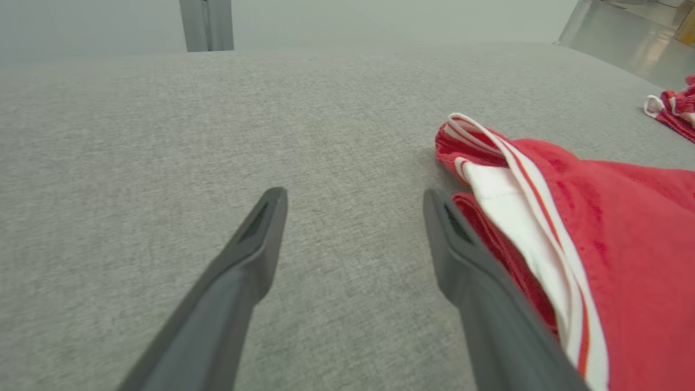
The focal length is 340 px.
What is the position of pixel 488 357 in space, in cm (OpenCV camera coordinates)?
(2.8, 3.3, 6.9)

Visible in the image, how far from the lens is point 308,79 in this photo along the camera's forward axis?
0.255m

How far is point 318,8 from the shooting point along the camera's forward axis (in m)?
0.588

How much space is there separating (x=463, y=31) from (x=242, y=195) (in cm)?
80.5

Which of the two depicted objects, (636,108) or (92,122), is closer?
(92,122)

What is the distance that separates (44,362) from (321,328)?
0.087 meters

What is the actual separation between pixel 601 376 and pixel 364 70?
25.0 centimetres

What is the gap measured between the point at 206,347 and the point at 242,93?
0.199 meters

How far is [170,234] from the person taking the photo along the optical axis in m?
0.139

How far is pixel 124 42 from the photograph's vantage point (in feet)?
1.595

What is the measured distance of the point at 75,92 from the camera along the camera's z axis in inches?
8.05

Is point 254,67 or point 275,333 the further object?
point 254,67

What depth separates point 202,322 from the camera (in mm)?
64

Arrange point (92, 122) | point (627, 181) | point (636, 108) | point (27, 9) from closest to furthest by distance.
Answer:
1. point (92, 122)
2. point (627, 181)
3. point (636, 108)
4. point (27, 9)

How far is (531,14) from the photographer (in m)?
0.855

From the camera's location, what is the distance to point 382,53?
12.65 inches

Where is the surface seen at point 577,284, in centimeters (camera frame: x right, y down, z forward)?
(9.6, 3.7, 14.1)
